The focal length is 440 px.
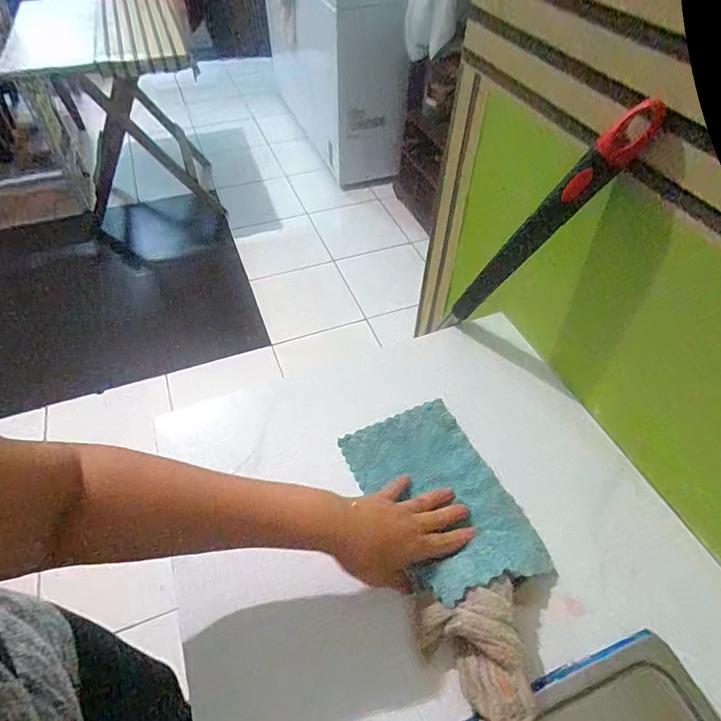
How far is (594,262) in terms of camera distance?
497 mm

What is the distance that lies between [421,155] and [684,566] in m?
2.135

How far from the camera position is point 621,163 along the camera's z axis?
1.354 feet

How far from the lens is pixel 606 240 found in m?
0.473

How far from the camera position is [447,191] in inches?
28.90

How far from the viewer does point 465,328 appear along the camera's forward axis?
655 mm

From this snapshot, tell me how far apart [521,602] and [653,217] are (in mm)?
400

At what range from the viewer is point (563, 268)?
520 millimetres

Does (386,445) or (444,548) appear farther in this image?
(386,445)

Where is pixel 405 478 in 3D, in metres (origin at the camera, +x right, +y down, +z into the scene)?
(0.052, 0.135, 0.498)

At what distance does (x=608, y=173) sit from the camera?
0.423 meters

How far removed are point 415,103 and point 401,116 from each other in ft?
0.521

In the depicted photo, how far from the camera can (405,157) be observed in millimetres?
2230

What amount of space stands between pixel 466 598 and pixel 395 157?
7.654 ft

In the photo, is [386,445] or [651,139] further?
[386,445]

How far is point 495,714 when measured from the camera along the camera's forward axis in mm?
353

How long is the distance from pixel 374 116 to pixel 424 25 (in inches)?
18.32

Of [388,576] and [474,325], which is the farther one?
[474,325]

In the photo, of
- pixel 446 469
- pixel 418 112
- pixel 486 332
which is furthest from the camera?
pixel 418 112

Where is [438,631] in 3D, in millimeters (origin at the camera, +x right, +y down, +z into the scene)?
(69, 240, 386)

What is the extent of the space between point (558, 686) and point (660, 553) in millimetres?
166

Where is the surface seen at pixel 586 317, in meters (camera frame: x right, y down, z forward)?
(0.276, -0.051, 0.537)

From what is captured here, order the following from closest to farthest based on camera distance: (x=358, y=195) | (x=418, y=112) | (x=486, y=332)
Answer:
(x=486, y=332) < (x=418, y=112) < (x=358, y=195)
